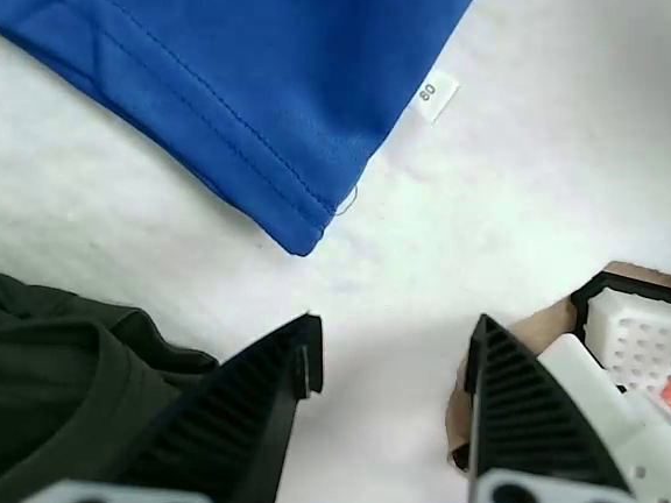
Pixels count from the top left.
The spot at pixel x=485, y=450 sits 3.3in from the camera.
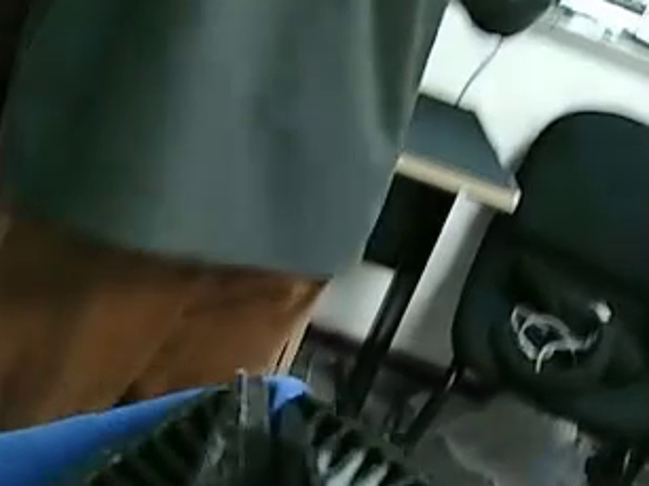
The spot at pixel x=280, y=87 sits 36.7in from the camera.
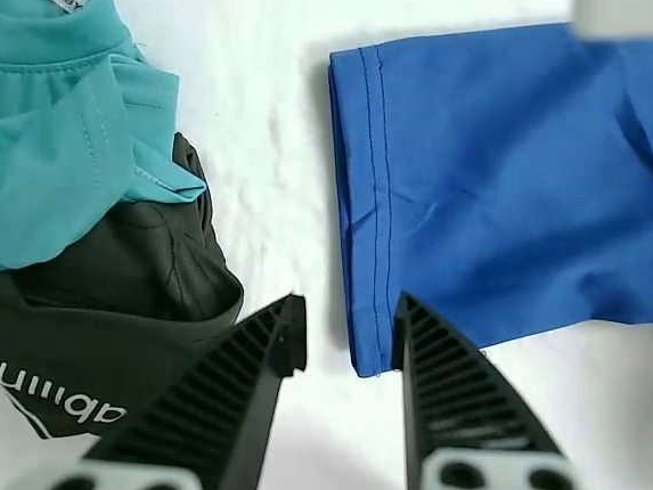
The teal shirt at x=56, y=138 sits 7.3in from the camera.
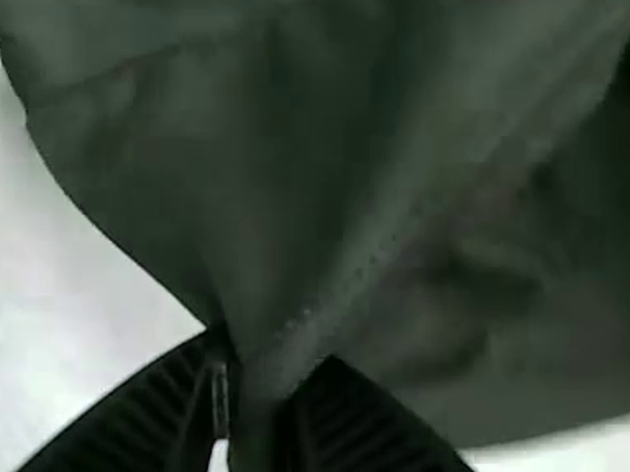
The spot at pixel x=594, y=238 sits 9.4in from the camera.
